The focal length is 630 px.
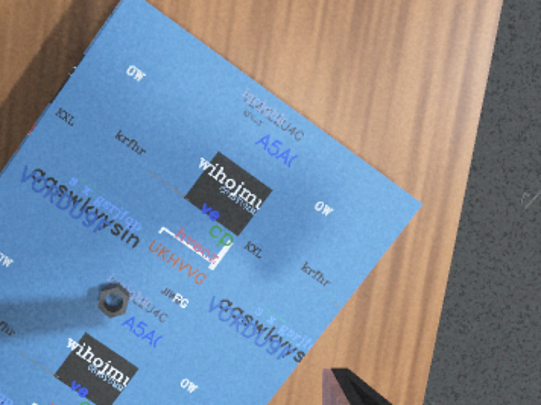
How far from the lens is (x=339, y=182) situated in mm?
216

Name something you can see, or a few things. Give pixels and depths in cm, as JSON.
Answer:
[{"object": "nut", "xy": [110, 308], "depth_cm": 21.0}, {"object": "book", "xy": [195, 260], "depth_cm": 21.4}]

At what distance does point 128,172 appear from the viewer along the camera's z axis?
8.05 inches

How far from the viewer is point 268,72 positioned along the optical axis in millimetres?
228

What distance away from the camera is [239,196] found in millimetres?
212

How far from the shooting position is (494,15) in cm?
23.6

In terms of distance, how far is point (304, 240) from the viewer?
0.715 feet
